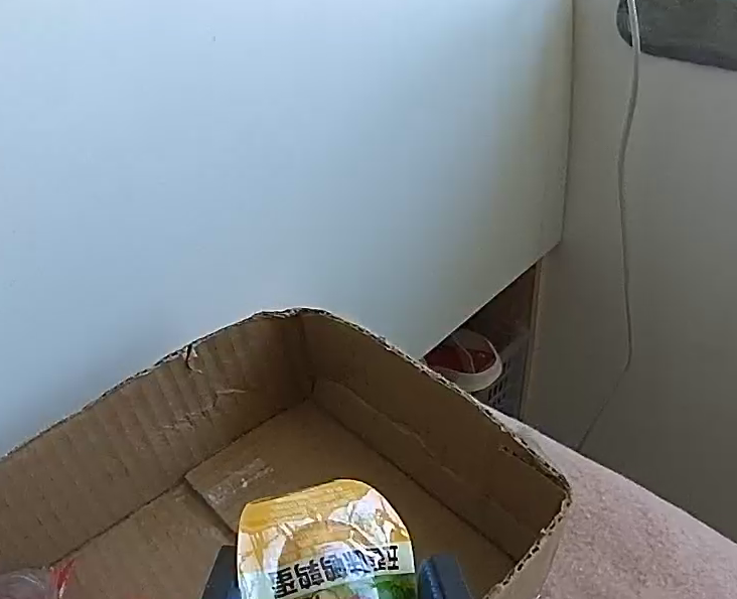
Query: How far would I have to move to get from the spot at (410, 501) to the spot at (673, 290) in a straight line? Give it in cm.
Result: 46 centimetres
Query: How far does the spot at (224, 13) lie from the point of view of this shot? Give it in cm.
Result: 29 centimetres
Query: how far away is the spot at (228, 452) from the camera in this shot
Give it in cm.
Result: 29 centimetres
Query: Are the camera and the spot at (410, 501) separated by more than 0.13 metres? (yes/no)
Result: yes
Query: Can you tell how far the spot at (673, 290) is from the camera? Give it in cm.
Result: 59 centimetres
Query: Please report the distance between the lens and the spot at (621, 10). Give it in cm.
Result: 51 centimetres
